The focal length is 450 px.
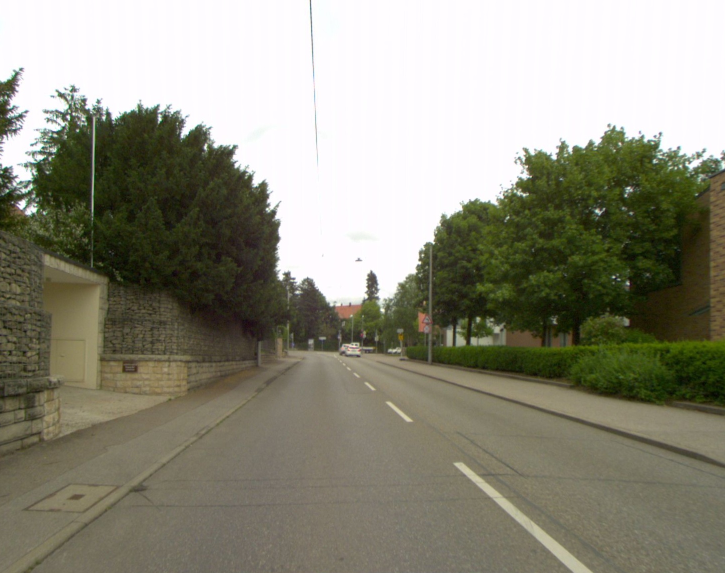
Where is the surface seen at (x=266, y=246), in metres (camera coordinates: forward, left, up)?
(18.26, 3.95, 1.51)

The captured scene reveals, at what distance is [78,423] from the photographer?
7.98 metres

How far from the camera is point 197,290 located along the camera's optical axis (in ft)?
43.0

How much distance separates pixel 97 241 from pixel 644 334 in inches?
797

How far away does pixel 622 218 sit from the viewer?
20.3 metres

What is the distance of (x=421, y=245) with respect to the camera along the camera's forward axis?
39.4 metres

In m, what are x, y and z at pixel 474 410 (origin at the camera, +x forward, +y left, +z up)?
(10.70, -2.59, -2.96)

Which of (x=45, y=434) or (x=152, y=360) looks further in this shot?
(x=152, y=360)

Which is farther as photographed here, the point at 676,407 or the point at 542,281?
the point at 542,281

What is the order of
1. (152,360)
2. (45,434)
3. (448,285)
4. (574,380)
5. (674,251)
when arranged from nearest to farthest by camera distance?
(45,434), (152,360), (574,380), (674,251), (448,285)

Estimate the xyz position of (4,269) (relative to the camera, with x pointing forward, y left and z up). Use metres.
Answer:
(5.93, 4.96, 0.23)

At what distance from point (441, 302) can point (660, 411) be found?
79.3 ft

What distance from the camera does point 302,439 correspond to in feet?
25.0

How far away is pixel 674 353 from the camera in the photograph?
38.4ft

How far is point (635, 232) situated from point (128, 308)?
780 inches

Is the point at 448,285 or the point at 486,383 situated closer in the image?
the point at 486,383

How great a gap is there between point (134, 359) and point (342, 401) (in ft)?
18.7

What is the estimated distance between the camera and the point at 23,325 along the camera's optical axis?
236 inches

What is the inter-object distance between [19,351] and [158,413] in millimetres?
4582

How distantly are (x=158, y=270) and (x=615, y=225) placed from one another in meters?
18.1

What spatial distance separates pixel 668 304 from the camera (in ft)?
73.2

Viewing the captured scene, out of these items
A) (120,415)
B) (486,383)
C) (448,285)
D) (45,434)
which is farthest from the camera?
(448,285)

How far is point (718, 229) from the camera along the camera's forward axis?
17.7 meters
